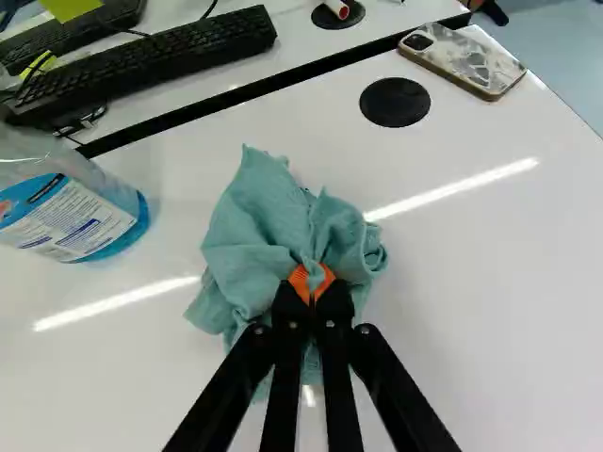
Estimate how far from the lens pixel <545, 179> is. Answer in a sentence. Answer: In camera coordinates, pixel <545, 179> has a depth of 9.2 in.
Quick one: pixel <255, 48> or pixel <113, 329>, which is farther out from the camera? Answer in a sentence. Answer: Out of pixel <113, 329> and pixel <255, 48>, the one further from the camera is pixel <255, 48>.
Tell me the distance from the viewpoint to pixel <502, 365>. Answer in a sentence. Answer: Measured from the camera, pixel <502, 365> is 7.0 in away.
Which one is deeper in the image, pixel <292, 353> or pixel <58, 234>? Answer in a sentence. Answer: Of the pair pixel <58, 234> and pixel <292, 353>, the one farther out is pixel <58, 234>.
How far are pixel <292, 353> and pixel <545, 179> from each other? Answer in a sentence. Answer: Pixel <292, 353> and pixel <545, 179> sit about 12.2 in from each other.
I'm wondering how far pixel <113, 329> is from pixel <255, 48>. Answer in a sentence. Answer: Taking depth into account, pixel <255, 48> and pixel <113, 329> are 16.5 in apart.
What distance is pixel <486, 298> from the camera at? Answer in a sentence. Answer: The estimated depth of pixel <486, 298> from the camera is 7.9 in.
